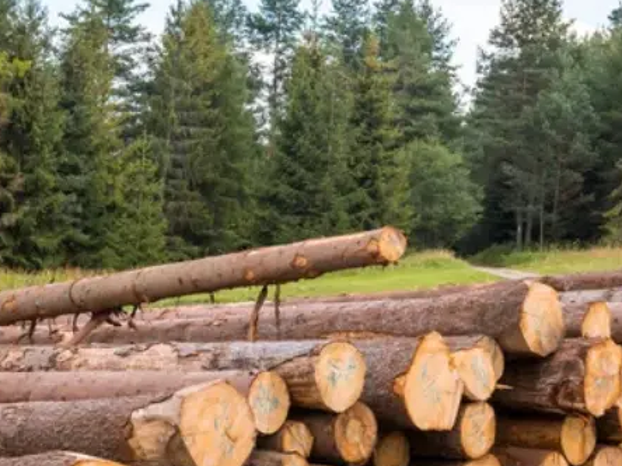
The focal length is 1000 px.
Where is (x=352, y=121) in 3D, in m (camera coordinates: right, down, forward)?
(1.66, -4.49, 40.08)

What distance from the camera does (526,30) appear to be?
57.6 m

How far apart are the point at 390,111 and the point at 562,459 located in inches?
1355

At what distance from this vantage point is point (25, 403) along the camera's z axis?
521 cm

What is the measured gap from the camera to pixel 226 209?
4721 cm

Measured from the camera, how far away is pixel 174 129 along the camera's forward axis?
150 ft

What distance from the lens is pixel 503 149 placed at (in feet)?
182

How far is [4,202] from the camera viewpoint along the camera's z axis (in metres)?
34.3

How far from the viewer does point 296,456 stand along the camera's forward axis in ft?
16.3

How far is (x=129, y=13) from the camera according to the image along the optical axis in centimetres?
5165

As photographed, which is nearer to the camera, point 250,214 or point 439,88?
point 250,214

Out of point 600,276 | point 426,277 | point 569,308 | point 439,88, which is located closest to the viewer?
point 569,308

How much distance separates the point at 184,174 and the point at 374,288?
2642 centimetres

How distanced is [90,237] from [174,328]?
29095mm

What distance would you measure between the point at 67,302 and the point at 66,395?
212 centimetres

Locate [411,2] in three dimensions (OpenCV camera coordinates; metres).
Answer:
(6.43, -14.82, 63.99)

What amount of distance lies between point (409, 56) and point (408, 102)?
2968 millimetres

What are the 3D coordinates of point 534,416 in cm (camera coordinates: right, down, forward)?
(143, 117, 632)

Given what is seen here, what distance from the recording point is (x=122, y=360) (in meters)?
6.51

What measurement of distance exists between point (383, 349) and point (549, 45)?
55.7 m

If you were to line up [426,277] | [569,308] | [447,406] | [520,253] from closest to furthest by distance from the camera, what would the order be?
[447,406]
[569,308]
[426,277]
[520,253]

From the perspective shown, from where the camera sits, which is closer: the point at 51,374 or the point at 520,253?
the point at 51,374

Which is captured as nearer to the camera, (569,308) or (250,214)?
(569,308)
